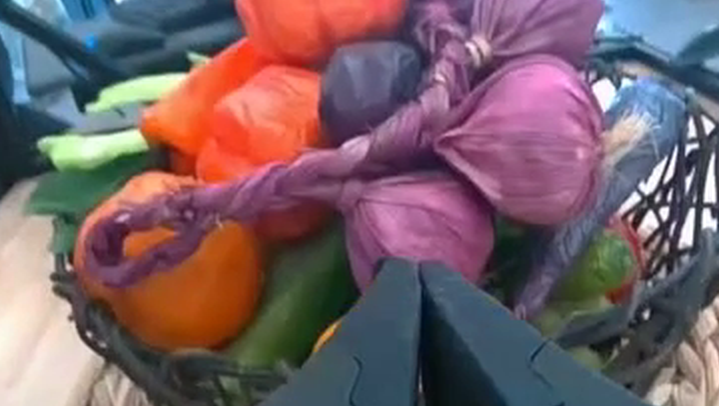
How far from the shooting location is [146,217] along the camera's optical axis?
0.216 metres

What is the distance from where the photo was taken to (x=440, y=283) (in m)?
0.095

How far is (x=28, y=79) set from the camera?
770 mm

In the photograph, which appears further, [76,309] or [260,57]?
[260,57]

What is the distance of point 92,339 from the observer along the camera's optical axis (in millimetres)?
256

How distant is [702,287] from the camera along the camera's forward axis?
20.5 centimetres

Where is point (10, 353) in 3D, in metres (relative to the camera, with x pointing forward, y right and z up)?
(0.436, -0.233, -0.100)

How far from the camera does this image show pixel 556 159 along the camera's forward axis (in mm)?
174

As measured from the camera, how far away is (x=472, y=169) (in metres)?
0.189

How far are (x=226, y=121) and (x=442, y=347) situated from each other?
204mm

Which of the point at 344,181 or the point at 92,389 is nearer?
the point at 344,181

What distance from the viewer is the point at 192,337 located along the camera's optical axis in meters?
0.252

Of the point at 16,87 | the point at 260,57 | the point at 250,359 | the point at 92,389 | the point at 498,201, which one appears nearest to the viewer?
the point at 498,201

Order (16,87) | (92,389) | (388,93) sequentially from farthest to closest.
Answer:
(16,87)
(92,389)
(388,93)

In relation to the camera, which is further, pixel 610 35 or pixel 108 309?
pixel 610 35

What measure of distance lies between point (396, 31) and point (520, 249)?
0.110m

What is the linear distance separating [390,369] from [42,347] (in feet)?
1.423

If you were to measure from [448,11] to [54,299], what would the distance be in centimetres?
37.5

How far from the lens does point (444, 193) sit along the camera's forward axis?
19.7 cm

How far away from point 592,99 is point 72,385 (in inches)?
13.65

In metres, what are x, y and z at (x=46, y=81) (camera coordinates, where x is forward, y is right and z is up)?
(0.782, -0.380, 0.149)

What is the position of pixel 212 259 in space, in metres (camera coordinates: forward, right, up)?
(0.248, -0.056, -0.021)

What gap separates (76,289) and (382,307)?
0.190m
